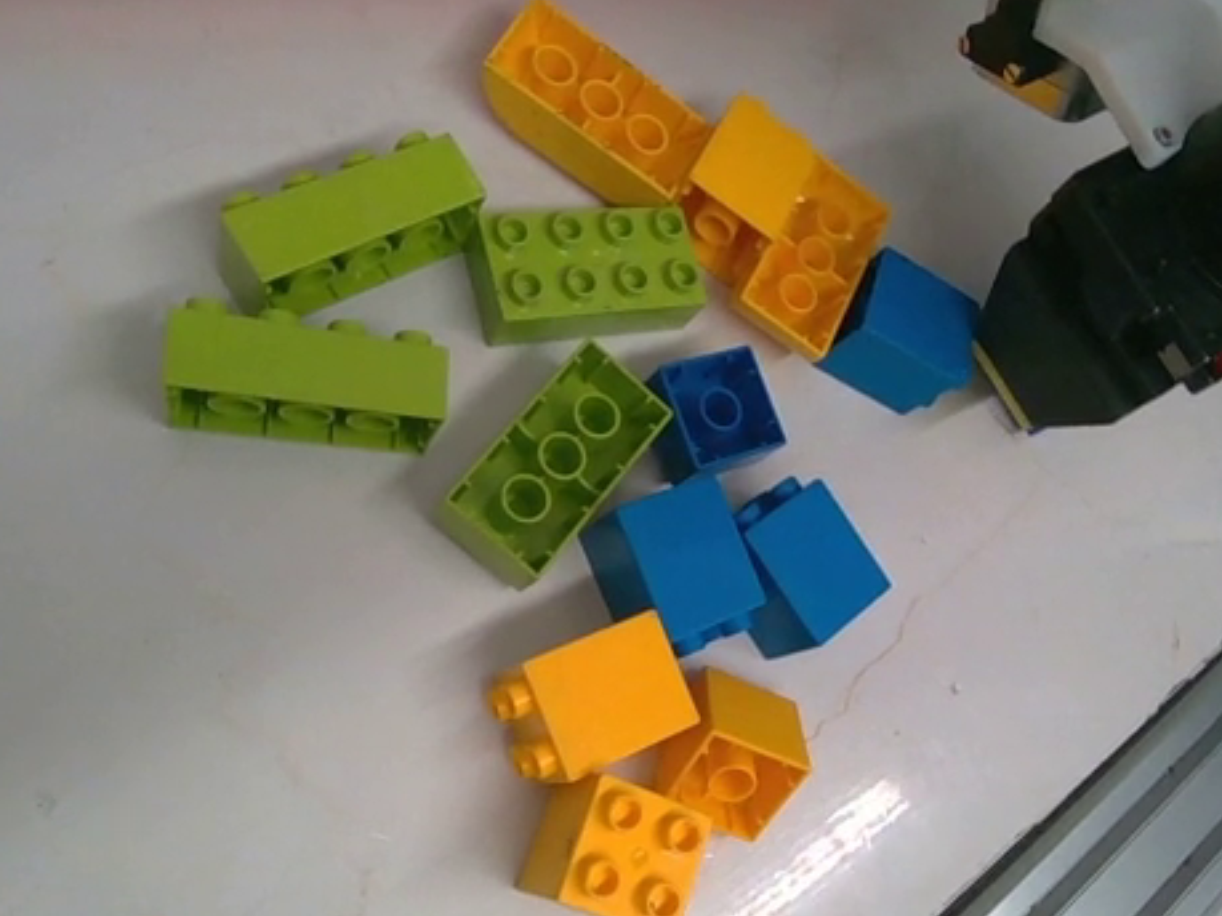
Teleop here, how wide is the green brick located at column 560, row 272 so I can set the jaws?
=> about 0.034 metres
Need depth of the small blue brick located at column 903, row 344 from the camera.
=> about 0.323 metres
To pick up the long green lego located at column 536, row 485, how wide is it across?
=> about 0.030 metres
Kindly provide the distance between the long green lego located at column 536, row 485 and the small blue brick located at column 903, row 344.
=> about 0.125 metres
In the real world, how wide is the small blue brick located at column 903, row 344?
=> about 0.044 metres
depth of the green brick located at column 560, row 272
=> about 0.290 metres
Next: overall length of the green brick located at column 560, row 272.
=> about 0.065 metres
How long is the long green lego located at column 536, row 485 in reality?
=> about 0.067 metres
